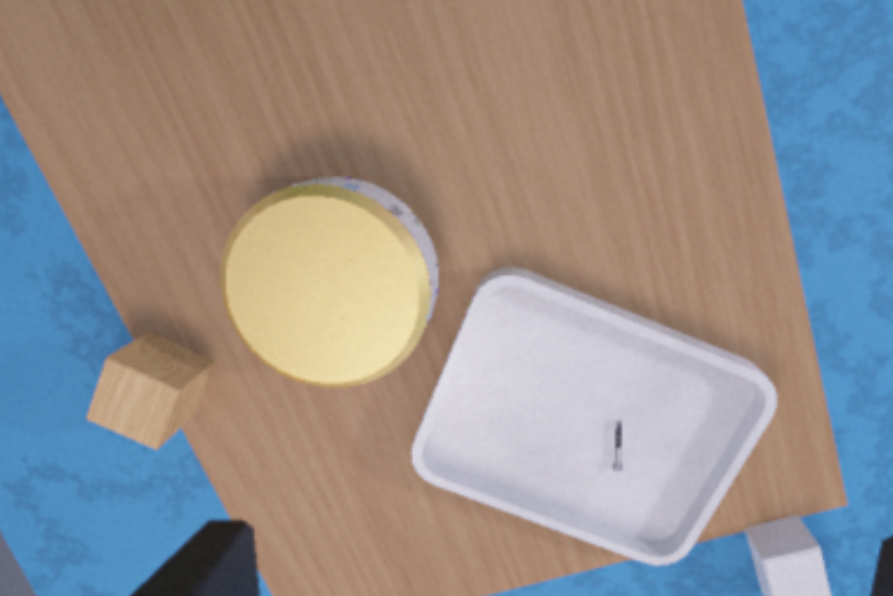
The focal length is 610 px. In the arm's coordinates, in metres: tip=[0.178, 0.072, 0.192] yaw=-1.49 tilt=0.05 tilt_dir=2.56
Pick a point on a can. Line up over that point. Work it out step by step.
Can: at (331, 281)
Where the gripper would land: (532, 248)
Offset right in the image ≈ -0.079 m
Offset up in the image ≈ -0.008 m
Image right, in the arm's axes = (cos(yaw), sin(yaw)) = (cos(-1.49), sin(-1.49)) = (0.081, -0.997)
Image up, in the arm's axes = (-sin(yaw), cos(yaw)) = (0.997, 0.081)
Move = offset right * image right + offset up * image up = -0.079 * (0.081, -0.997) + (-0.008) * (0.997, 0.081) = (-0.014, 0.078) m
New position = tip + move = (0.178, 0.072) + (-0.014, 0.078) = (0.164, 0.150) m
Length of the move = sqrt((-0.014)^2 + 0.078^2) = 0.079 m
Lined up already (within 0.02 m)? 0.079 >= 0.02, so no
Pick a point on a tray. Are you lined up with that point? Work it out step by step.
Tray: at (566, 408)
Where the gripper would land: (532, 248)
Offset right in the image ≈ 0.019 m
Offset up in the image ≈ -0.076 m
Image right, in the arm's axes = (cos(yaw), sin(yaw)) = (cos(-1.49), sin(-1.49)) = (0.081, -0.997)
Image up, in the arm's axes = (-sin(yaw), cos(yaw)) = (0.997, 0.081)
Move = offset right * image right + offset up * image up = 0.019 * (0.081, -0.997) + (-0.076) * (0.997, 0.081) = (-0.074, -0.025) m
New position = tip + move = (0.178, 0.072) + (-0.074, -0.025) = (0.104, 0.047) m
Length of the move = sqrt((-0.074)^2 + (-0.025)^2) = 0.078 m
Lined up (within 0.02 m)? 0.078 >= 0.02, so no
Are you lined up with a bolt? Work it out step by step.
Bolt: at (618, 446)
Where the gripper would land: (532, 248)
Offset right in the image ≈ 0.044 m
Offset up in the image ≈ -0.093 m
Image right, in the arm's axes = (cos(yaw), sin(yaw)) = (cos(-1.49), sin(-1.49)) = (0.081, -0.997)
Image up, in the arm's axes = (-sin(yaw), cos(yaw)) = (0.997, 0.081)
Move = offset right * image right + offset up * image up = 0.044 * (0.081, -0.997) + (-0.093) * (0.997, 0.081) = (-0.089, -0.051) m
New position = tip + move = (0.178, 0.072) + (-0.089, -0.051) = (0.089, 0.021) m
Length of the move = sqrt((-0.089)^2 + (-0.051)^2) = 0.103 m
Lined up (within 0.02 m)? 0.103 >= 0.02, so no
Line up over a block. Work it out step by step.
Block: at (149, 389)
Where the gripper would land: (532, 248)
Offset right in the image ≈ -0.161 m
Offset up in the image ≈ -0.058 m
Image right, in the arm's axes = (cos(yaw), sin(yaw)) = (cos(-1.49), sin(-1.49)) = (0.081, -0.997)
Image up, in the arm's axes = (-sin(yaw), cos(yaw)) = (0.997, 0.081)
Move = offset right * image right + offset up * image up = -0.161 * (0.081, -0.997) + (-0.058) * (0.997, 0.081) = (-0.071, 0.156) m
New position = tip + move = (0.178, 0.072) + (-0.071, 0.156) = (0.107, 0.228) m
Length of the move = sqrt((-0.071)^2 + 0.156^2) = 0.171 m
Lined up already (within 0.02 m)? 0.171 >= 0.02, so no
